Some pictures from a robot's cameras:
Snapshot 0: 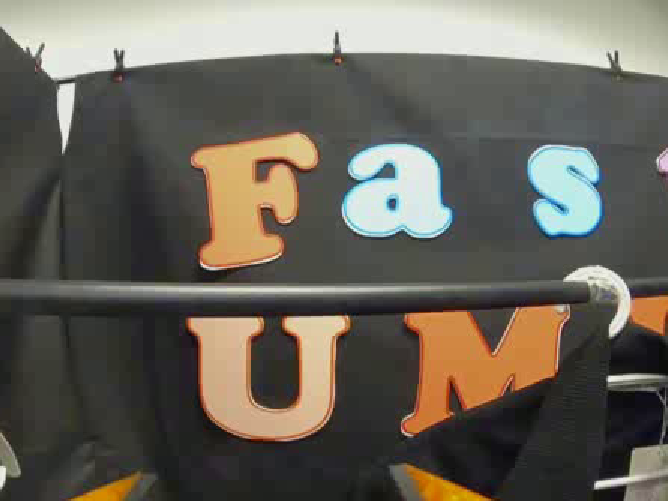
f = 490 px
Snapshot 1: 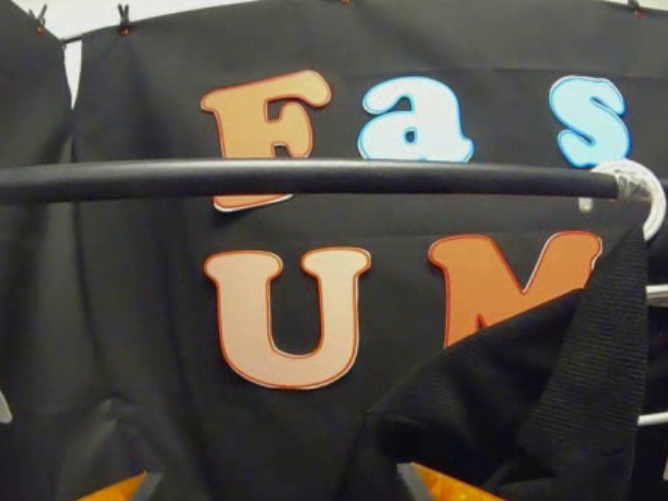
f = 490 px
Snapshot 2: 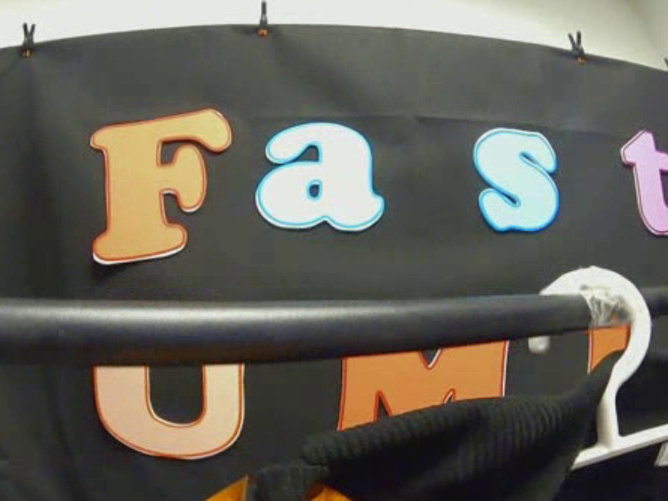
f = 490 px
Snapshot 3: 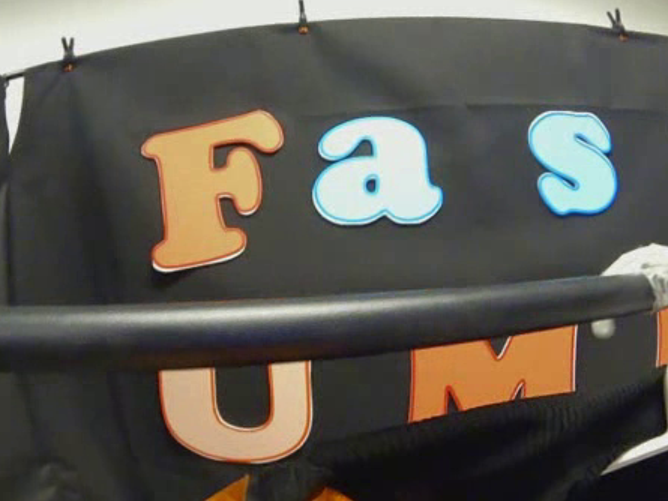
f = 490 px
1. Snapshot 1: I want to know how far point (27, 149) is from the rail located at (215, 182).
approx. 83.1 centimeters
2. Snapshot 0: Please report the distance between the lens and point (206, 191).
approx. 102.1 centimeters
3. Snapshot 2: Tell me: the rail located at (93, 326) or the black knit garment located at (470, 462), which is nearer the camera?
the rail
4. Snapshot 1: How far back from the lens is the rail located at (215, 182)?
approx. 19.1 centimeters
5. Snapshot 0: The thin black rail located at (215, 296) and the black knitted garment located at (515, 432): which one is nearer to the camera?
the thin black rail
